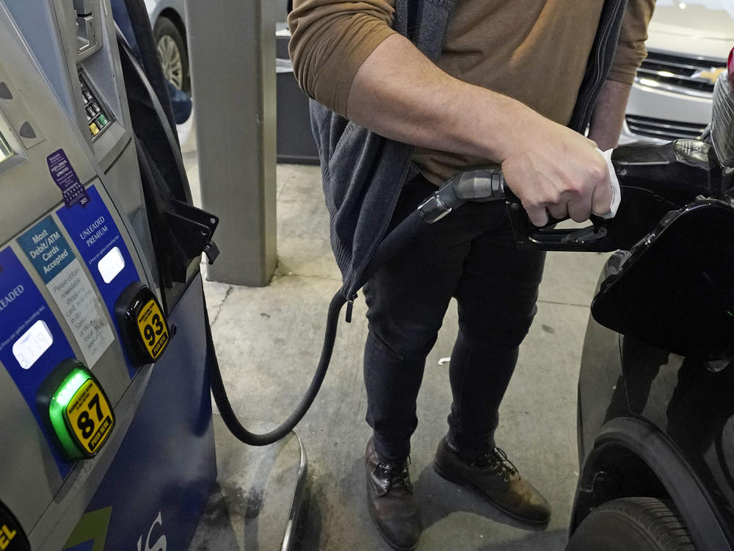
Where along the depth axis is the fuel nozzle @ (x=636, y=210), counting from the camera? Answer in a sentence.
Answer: It's about 1.36 meters away.
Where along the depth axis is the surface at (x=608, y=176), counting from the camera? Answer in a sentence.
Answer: It's about 1.31 meters away.
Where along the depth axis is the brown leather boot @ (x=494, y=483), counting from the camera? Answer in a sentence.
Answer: It's about 2.10 meters away.
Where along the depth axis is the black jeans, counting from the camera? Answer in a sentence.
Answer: It's about 1.75 meters away.
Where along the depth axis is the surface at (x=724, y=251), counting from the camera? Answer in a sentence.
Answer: It's about 1.26 meters away.
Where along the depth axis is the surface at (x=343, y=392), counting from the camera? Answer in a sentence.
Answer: It's about 2.46 meters away.
